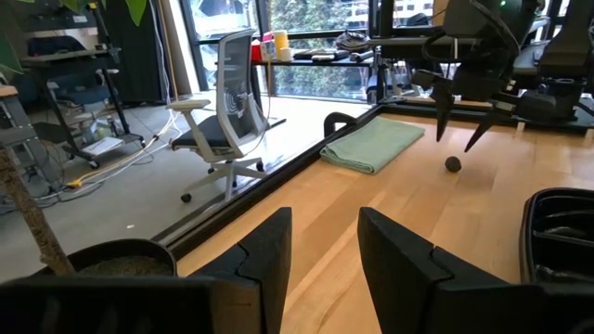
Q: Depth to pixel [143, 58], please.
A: 353.1 centimetres.
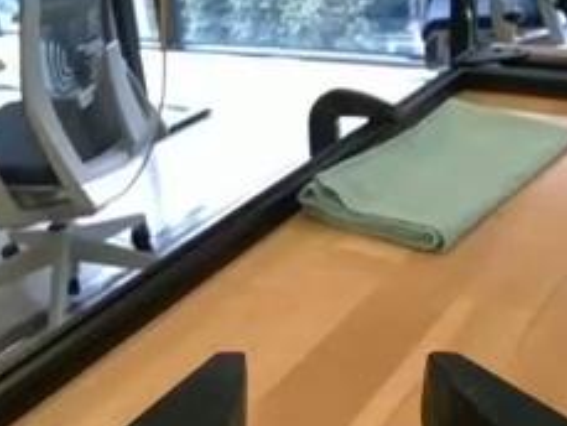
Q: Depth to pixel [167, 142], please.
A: 331.8 centimetres.
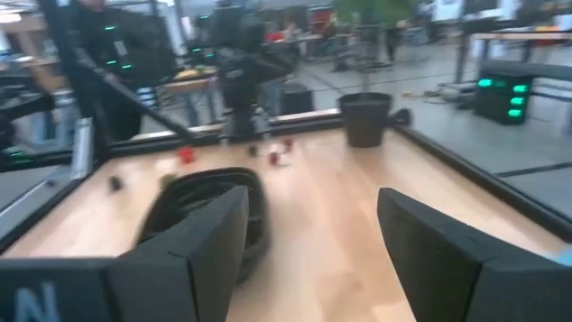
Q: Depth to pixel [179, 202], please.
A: 44.3 centimetres.
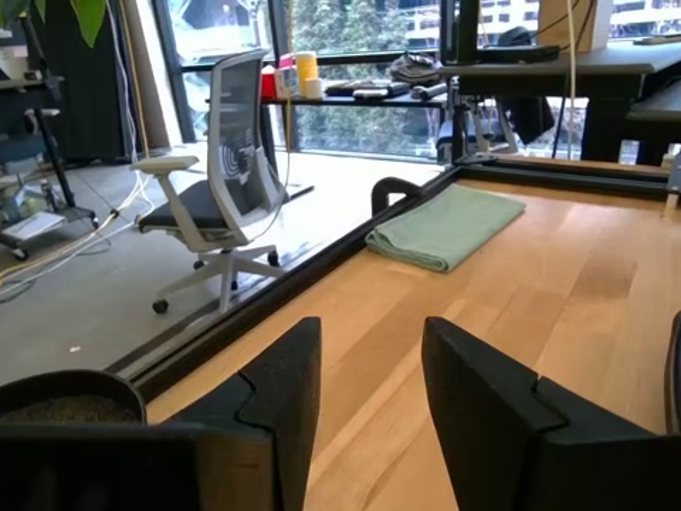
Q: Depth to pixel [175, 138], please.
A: 445.8 centimetres.
